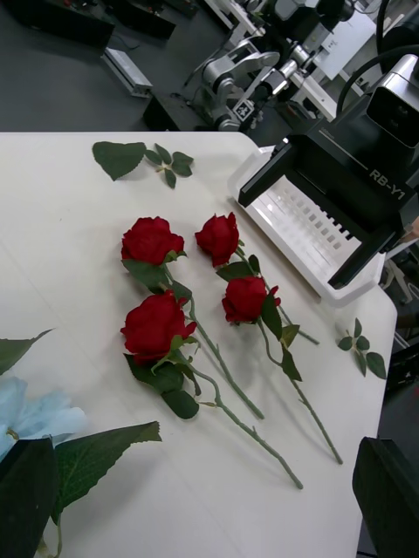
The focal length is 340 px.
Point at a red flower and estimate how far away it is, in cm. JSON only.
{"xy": [152, 330], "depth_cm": 36.5}
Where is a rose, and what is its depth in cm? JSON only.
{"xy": [147, 239], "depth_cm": 43.9}
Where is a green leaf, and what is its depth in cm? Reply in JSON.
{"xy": [115, 161], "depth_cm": 57.3}
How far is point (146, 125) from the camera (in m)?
2.336
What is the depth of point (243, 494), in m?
0.378
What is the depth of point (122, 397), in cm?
36.1
